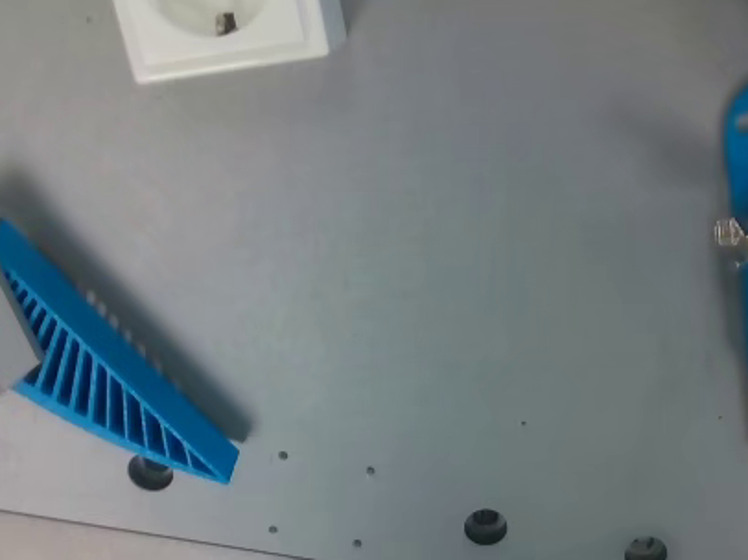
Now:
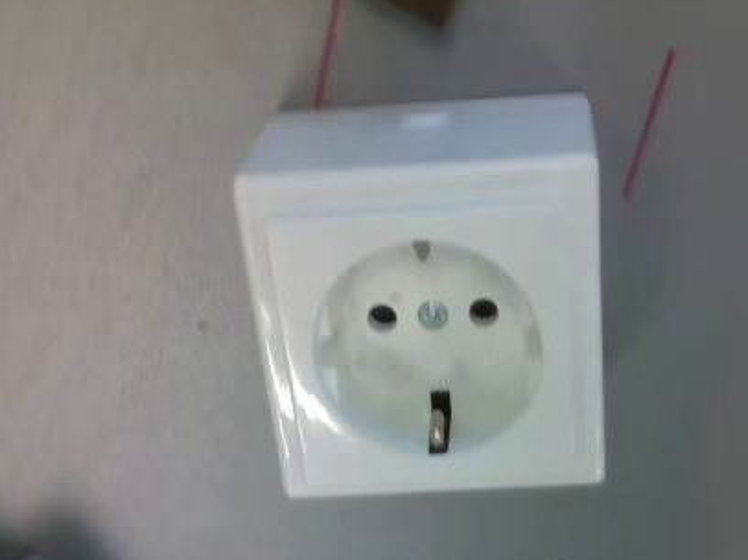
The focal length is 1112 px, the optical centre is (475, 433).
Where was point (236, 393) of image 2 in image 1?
[116, 65]
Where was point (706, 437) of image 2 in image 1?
[428, 70]
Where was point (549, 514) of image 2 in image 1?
[336, 140]
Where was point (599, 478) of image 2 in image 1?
[326, 52]
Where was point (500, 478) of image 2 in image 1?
[262, 50]
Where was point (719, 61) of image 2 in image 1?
out of view
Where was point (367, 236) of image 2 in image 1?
out of view
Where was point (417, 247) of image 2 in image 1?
out of view
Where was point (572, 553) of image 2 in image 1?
[356, 170]
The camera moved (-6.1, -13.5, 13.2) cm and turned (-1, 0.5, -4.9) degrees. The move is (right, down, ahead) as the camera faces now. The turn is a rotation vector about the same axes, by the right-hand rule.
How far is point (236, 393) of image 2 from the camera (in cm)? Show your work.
In image 1: (116, 65)
Lens distortion: small
Without the rotation = (116, 65) rotated by (1, -0.5, 4.9) degrees = (137, 12)
Parallax in y = 12 − 393 = -381 px
Pixels from centre = 12 − 433 = -421 px
Depth = (focal length × move down − pixels from centre × move ahead) ÷ parallax = (1112 × (-13.5) − (-421) × 13.2) ÷ (-381) = (-15012 − (-5557.2)) ÷ (-381) = -9454.8 ÷ (-381) = 24.8 cm
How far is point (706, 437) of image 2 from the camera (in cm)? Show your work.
In image 1: (428, 70)
Lens distortion: small
Without the rotation = (428, 70) rotated by (1, -0.5, 4.9) degrees = (450, 45)
Parallax in y = 45 − 437 = -392 px
Pixels from centre = 45 − 433 = -388 px
Depth = (focal length × move down − pixels from centre × move ahead) ÷ parallax = (1112 × (-13.5) − (-388) × 13.2) ÷ (-392) = (-15012 − (-5121.6)) ÷ (-392) = -9890.4 ÷ (-392) = 25.2 cm
